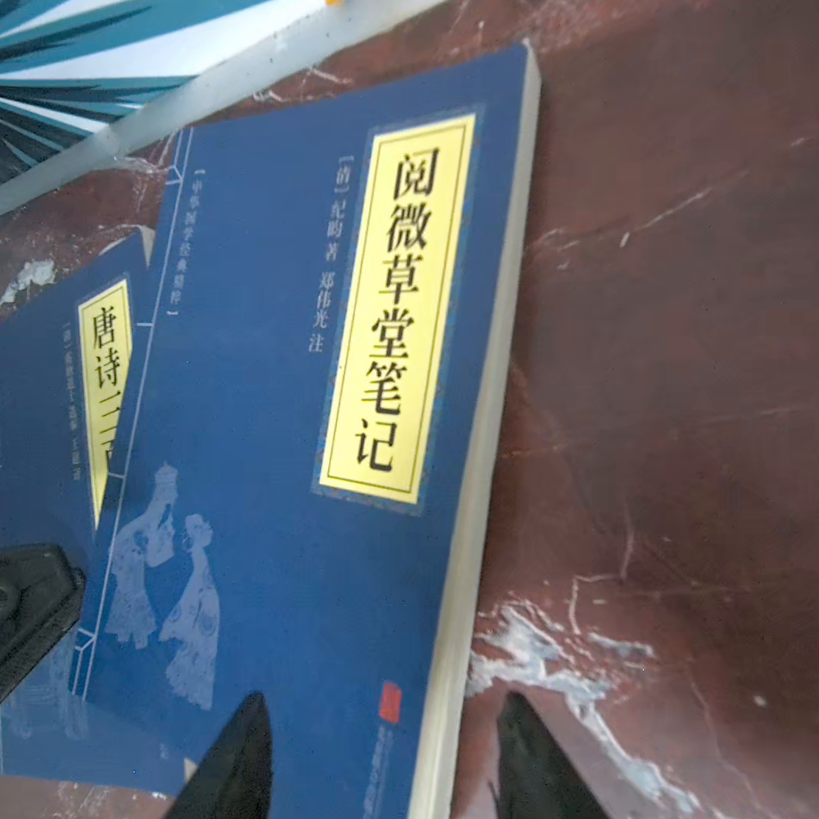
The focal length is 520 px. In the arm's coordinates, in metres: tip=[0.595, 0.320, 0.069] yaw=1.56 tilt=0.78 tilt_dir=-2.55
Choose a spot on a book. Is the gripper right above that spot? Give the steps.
Book: at (287, 569)
Spot straight below the gripper: (436, 682)
Gap right in the picture ~ -0.045 m
Gap up in the picture ~ 0.020 m
Picture right, in the arm's axes = (cos(yaw), sin(yaw)) = (cos(1.56), sin(1.56)) = (0.011, 1.000)
Picture up, in the arm's axes = (-sin(yaw), cos(yaw)) = (-1.000, 0.011)
Move = gap right * picture right + gap up * picture up = -0.045 * (0.011, 1.000) + 0.020 * (-1.000, 0.011) = (-0.020, -0.045) m
Target = tip + move = (0.595, 0.320) + (-0.020, -0.045) = (0.575, 0.275) m
Distance to move = sqrt((-0.020)**2 + (-0.045)**2) = 0.049 m
Lined up (within 0.02 m)? 0.049 >= 0.02, so no
